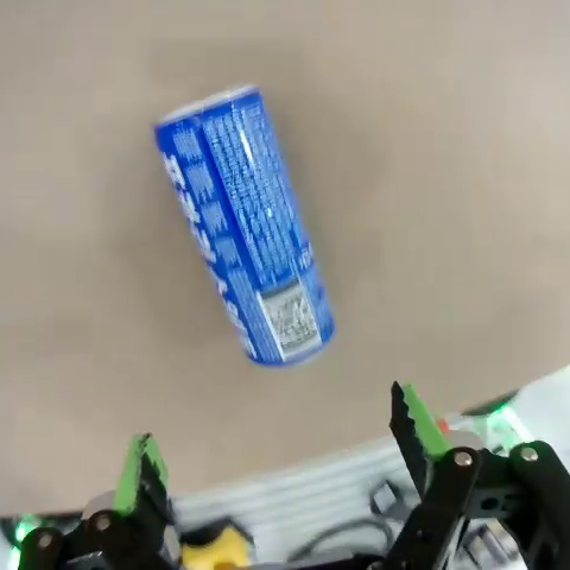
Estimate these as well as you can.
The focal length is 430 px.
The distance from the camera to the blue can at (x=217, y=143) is 15.4cm.
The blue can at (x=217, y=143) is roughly 4.6cm across.
